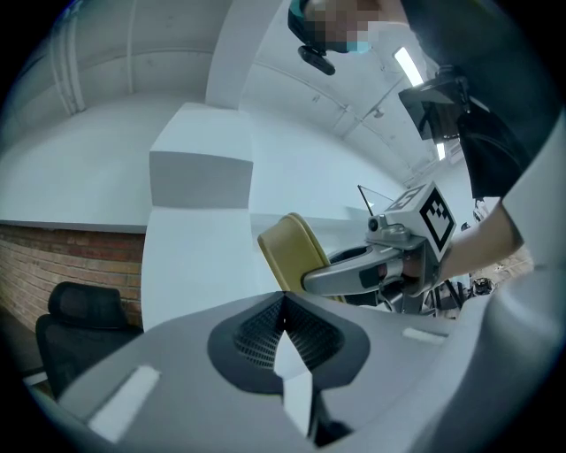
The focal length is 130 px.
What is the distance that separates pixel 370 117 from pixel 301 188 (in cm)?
219.3

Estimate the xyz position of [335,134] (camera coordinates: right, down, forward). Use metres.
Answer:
(0.898, -1.559, 1.912)

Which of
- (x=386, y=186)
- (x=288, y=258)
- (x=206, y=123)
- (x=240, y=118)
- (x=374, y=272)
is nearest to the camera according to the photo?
(x=374, y=272)

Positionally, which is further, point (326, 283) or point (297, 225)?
point (297, 225)

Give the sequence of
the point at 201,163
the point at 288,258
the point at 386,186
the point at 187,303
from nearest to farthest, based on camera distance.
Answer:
the point at 288,258 → the point at 187,303 → the point at 201,163 → the point at 386,186

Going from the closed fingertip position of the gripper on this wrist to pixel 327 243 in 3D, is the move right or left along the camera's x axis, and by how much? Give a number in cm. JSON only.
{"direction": "right", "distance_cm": 32.9}

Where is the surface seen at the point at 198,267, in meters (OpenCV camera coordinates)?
(-0.296, 0.147, 0.417)

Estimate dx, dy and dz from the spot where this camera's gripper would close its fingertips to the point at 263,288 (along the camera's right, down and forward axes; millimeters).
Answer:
(-107, 271, 539)

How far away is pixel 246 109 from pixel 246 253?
1.411 meters

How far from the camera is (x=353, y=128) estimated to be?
1.826 metres

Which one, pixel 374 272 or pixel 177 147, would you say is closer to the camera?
pixel 374 272

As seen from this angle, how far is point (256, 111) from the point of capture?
112.3cm

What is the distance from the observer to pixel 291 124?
128.3 cm

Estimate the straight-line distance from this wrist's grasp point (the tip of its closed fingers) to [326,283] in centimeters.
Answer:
4.0

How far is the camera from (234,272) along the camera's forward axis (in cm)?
46.5

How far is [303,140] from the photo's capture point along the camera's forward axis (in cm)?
121.2

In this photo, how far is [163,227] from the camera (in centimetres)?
40.7

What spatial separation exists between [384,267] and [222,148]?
0.603 meters

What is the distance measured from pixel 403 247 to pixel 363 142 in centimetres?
289.3

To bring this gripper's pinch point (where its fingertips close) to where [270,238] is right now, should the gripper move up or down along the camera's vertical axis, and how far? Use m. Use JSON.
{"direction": "up", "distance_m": 0.038}

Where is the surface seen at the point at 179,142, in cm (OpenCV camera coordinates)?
(-39.9, -32.5, 38.9)

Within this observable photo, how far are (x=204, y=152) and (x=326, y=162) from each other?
1.111m

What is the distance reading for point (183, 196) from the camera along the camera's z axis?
0.452 m

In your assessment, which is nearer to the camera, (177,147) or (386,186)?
(177,147)

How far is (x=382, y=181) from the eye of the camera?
6.089ft

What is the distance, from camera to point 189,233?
1.464ft

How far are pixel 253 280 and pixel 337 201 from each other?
0.831 m
